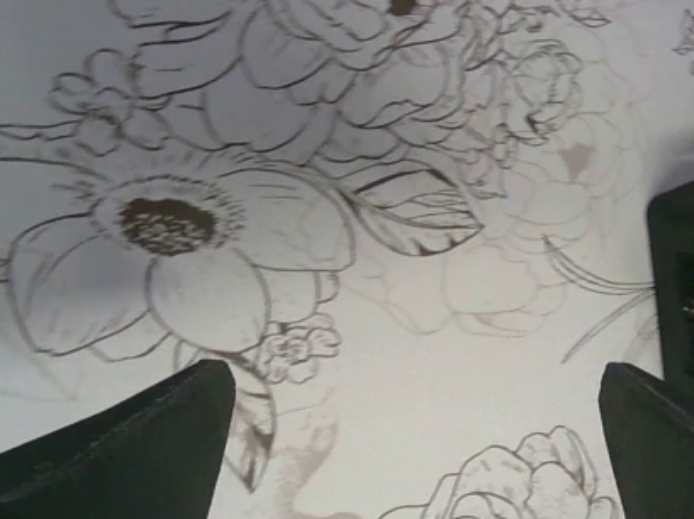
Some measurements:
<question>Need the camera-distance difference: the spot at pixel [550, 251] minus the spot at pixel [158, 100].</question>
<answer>5.0 cm</answer>
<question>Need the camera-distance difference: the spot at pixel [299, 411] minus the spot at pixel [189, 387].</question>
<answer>6.9 cm</answer>
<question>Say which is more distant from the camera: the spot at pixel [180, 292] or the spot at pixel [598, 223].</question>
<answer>the spot at pixel [598, 223]</answer>
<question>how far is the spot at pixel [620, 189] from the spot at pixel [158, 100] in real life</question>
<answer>15.1 cm</answer>
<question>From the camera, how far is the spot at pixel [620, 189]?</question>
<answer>22.4 cm</answer>
